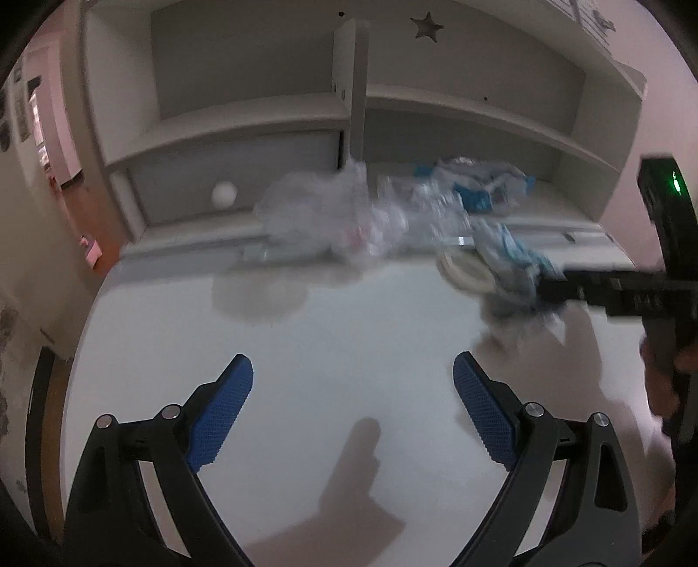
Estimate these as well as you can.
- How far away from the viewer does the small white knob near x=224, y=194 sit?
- 9.2 in
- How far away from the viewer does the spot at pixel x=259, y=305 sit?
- 7.6 in
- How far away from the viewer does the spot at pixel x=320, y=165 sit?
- 9.5 in
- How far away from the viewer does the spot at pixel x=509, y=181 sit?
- 10.2 in
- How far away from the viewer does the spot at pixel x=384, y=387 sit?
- 6.2 in
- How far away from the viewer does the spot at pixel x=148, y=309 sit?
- 7.1 in
